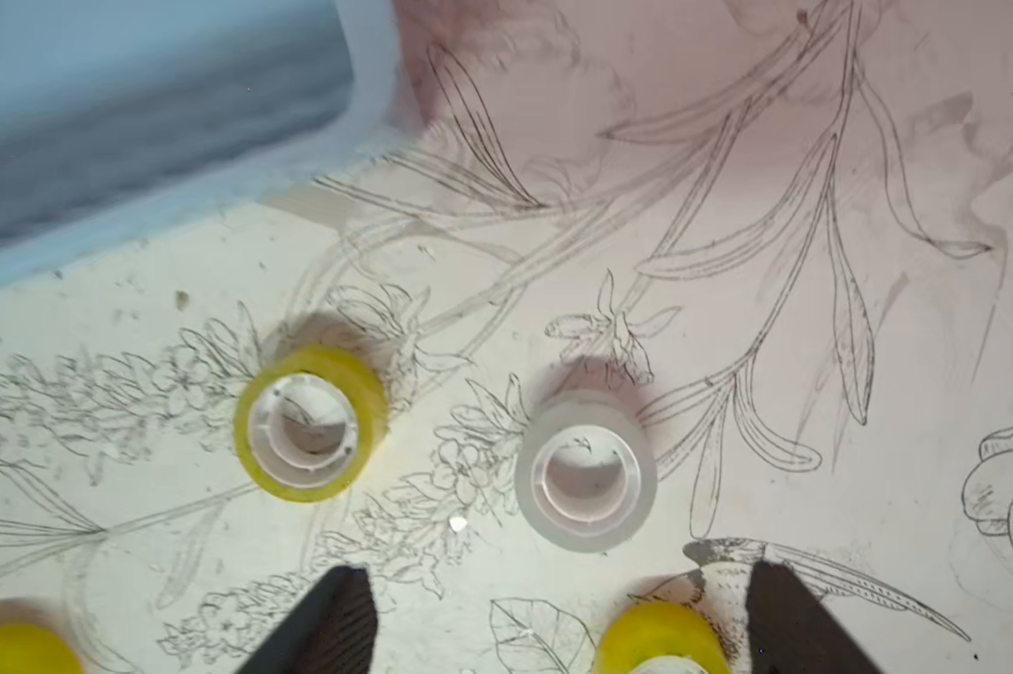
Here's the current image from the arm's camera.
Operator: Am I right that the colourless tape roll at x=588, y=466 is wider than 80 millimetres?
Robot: no
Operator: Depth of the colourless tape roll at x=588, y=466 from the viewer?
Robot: It's 212 millimetres away.
